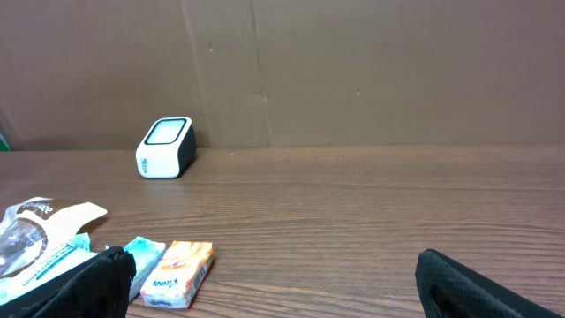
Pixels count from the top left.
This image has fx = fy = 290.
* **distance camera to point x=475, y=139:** 565 mm
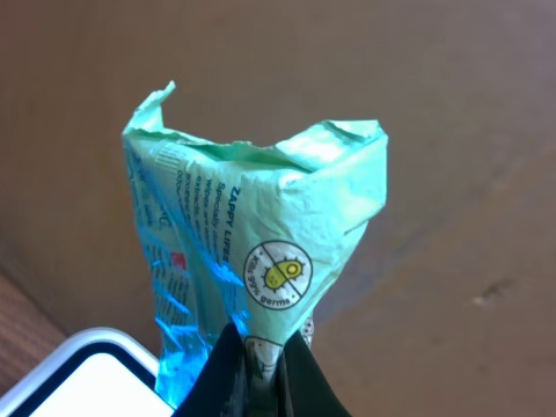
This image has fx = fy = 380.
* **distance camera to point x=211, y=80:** 200 mm
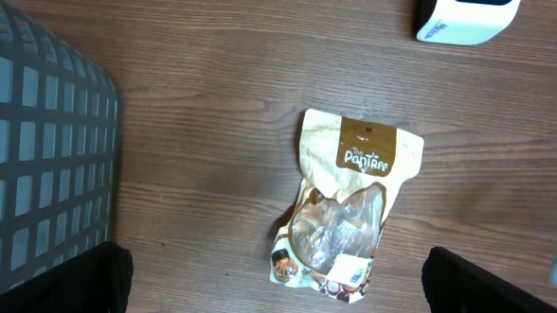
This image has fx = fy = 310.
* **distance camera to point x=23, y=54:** 193 mm
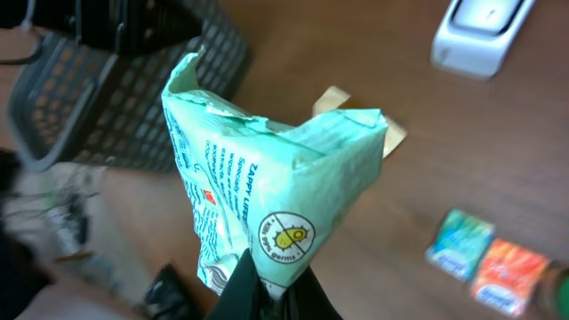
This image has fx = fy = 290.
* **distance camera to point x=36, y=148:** 504 mm
